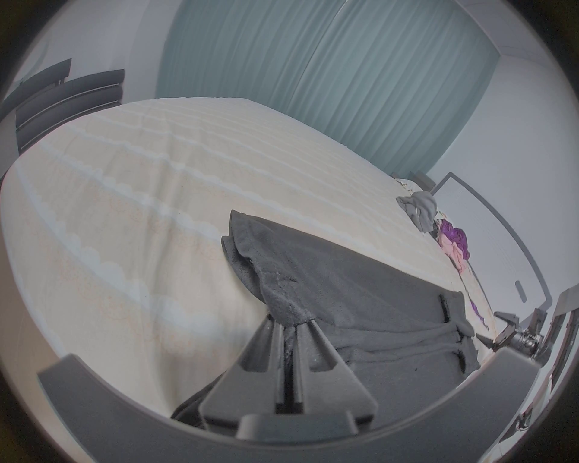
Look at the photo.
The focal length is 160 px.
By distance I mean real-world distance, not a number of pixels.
Now find how far the spot at 146,198 is from the spot at 384,116. approx. 71.1 in
the depth at the spot at 161,322? approx. 3.0 in
What's the depth of the spot at 236,353 in this frame? approx. 3.3 in
How far is the spot at 231,199 from where the picture was taken? approx. 6.9 in
